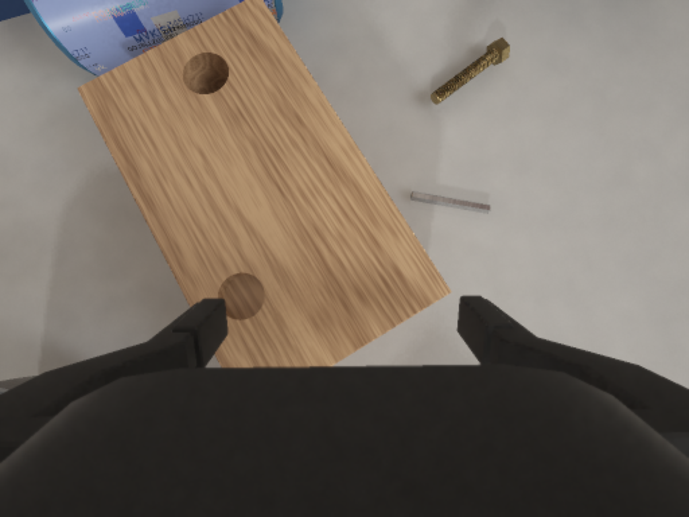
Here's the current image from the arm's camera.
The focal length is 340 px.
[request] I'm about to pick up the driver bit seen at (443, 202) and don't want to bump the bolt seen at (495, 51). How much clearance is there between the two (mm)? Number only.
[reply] 57
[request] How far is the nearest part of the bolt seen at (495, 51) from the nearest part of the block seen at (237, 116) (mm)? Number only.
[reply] 70
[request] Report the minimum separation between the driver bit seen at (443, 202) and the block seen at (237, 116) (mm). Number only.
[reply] 25
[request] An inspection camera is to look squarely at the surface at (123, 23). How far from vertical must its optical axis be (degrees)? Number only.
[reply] 70
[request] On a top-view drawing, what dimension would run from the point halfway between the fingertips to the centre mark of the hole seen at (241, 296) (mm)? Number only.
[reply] 44
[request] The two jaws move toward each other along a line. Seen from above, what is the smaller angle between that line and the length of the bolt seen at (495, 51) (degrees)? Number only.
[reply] 37
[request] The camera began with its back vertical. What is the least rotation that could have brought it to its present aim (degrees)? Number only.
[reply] 81
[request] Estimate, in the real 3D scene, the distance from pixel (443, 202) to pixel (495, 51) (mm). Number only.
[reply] 101
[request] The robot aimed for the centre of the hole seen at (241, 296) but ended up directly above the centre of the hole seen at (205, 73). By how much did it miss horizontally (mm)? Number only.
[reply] 106
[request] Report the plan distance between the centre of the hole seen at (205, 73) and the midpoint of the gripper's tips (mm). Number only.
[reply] 128
